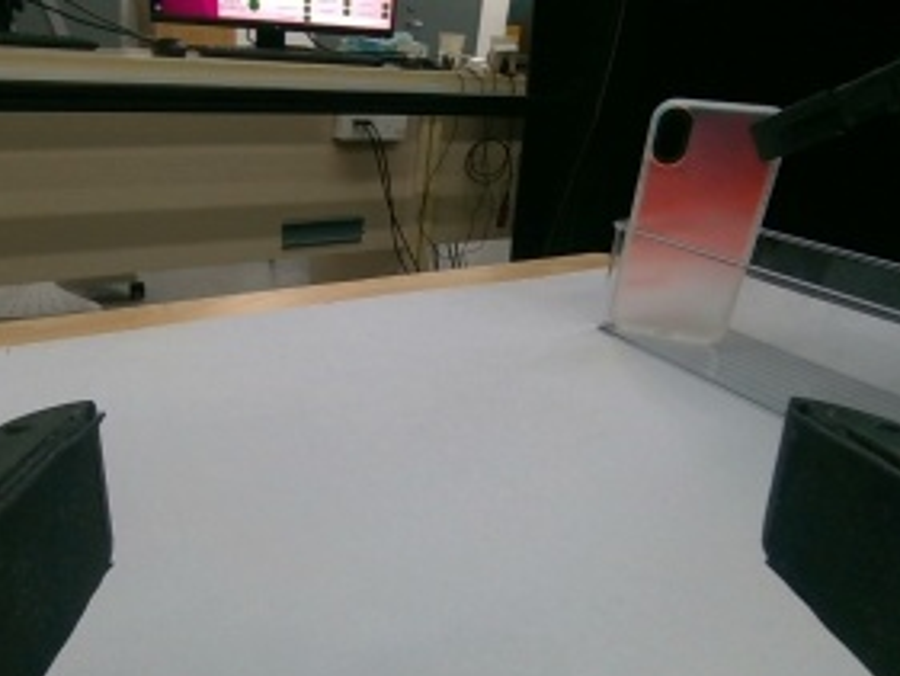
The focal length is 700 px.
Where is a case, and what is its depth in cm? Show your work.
Location: (693, 225)
Edge pixels: (665, 338), (724, 104)
Span in pixels = √((724 - 665)² + (338 - 104)²) = 241 px
True span ≈ 14.0 cm
Depth = focal length · true span / span in pixels = 700 · 14.0 / 241 = 40.7 cm
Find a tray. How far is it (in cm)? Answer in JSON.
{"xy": [837, 321], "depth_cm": 40.5}
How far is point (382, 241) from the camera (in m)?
1.698
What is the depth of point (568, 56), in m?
1.418
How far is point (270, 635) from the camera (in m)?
0.215
